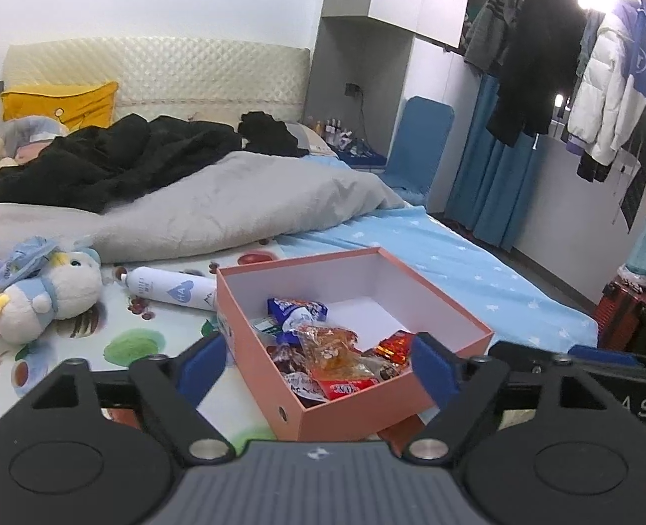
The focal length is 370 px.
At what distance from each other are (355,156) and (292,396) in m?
1.938

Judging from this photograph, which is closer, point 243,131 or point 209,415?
point 209,415

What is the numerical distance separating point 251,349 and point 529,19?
166.2 cm

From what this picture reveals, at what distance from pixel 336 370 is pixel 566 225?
2275mm

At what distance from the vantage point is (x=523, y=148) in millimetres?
2138

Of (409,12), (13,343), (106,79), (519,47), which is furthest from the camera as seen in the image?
(409,12)

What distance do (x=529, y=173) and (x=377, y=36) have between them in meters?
1.334

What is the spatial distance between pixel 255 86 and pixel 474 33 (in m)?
1.257

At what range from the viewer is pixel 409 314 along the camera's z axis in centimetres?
69.7

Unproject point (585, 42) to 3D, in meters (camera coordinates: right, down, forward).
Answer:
(1.038, -0.853, 0.993)

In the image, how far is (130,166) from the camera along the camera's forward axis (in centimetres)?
90.4

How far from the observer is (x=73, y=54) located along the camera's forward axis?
1375mm

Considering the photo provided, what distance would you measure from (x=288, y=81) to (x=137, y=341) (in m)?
1.956

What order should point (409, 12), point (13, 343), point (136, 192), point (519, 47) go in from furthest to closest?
1. point (409, 12)
2. point (519, 47)
3. point (136, 192)
4. point (13, 343)

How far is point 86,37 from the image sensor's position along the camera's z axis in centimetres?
141.3

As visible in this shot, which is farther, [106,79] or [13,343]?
[106,79]

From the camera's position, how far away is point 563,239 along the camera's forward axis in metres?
2.119

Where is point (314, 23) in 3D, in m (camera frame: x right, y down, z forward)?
(-0.053, -1.500, 1.998)

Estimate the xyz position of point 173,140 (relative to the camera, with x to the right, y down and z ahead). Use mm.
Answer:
(-453, -367, 1026)

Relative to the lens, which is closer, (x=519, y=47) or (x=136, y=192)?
(x=136, y=192)

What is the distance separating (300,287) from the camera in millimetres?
686

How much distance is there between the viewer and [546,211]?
7.213 ft

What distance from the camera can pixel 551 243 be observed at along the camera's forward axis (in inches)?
86.90
